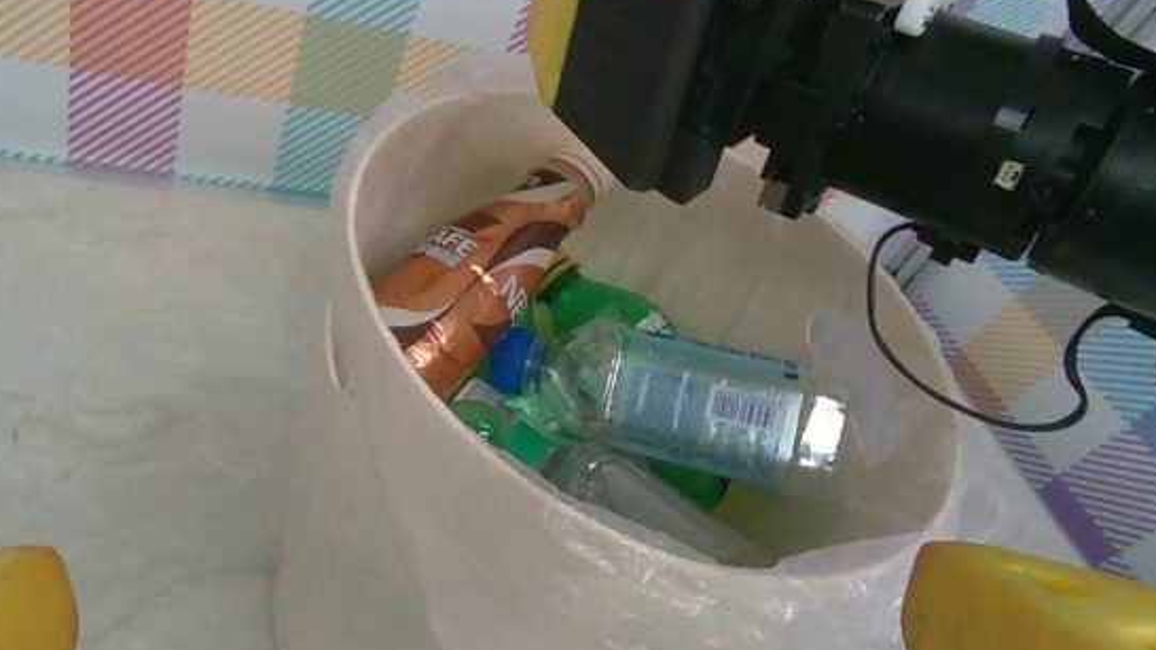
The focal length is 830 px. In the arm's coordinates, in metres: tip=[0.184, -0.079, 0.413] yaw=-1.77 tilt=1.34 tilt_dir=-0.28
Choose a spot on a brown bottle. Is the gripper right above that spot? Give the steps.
Brown bottle: at (466, 284)
Going straight down, the gripper lands: below the image
Offset right in the image ≈ 0.043 m
Offset up in the image ≈ 0.230 m
Image right, in the arm's axes = (cos(yaw), sin(yaw)) = (cos(-1.77), sin(-1.77)) = (-0.198, -0.980)
Image up, in the arm's axes = (-sin(yaw), cos(yaw)) = (0.980, -0.198)
Move = offset right × image right + offset up × image up = 0.043 × (-0.198, -0.980) + 0.230 × (0.980, -0.198) = (0.217, -0.088) m
New position = tip + move = (0.184, -0.079) + (0.217, -0.088) = (0.401, -0.167) m
Length of the move = √(0.217² + (-0.088)²) = 0.234 m
Lined up (within 0.02 m)? 0.234 ≥ 0.02, so no
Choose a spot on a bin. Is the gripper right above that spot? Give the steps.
Bin: at (477, 634)
Going straight down, the gripper lands: below the image
Offset right in the image ≈ 0.051 m
Offset up in the image ≈ 0.076 m
Image right, in the arm's axes = (cos(yaw), sin(yaw)) = (cos(-1.77), sin(-1.77)) = (-0.198, -0.980)
Image up, in the arm's axes = (-sin(yaw), cos(yaw)) = (0.980, -0.198)
Move = offset right × image right + offset up × image up = 0.051 × (-0.198, -0.980) + 0.076 × (0.980, -0.198) = (0.064, -0.065) m
New position = tip + move = (0.184, -0.079) + (0.064, -0.065) = (0.248, -0.144) m
Length of the move = √(0.064² + (-0.065)²) = 0.091 m
Lined up (within 0.02 m)? 0.091 ≥ 0.02, so no
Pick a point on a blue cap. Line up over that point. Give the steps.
Blue cap: at (519, 354)
Going straight down, the gripper lands: below the image
Offset right in the image ≈ 0.082 m
Offset up in the image ≈ 0.233 m
Image right, in the arm's axes = (cos(yaw), sin(yaw)) = (cos(-1.77), sin(-1.77)) = (-0.198, -0.980)
Image up, in the arm's axes = (-sin(yaw), cos(yaw)) = (0.980, -0.198)
Move = offset right × image right + offset up × image up = 0.082 × (-0.198, -0.980) + 0.233 × (0.980, -0.198) = (0.212, -0.126) m
New position = tip + move = (0.184, -0.079) + (0.212, -0.126) = (0.396, -0.205) m
Length of the move = √(0.212² + (-0.126)²) = 0.247 m
Lined up before moving (within 0.02 m)? 0.247 ≥ 0.02, so no
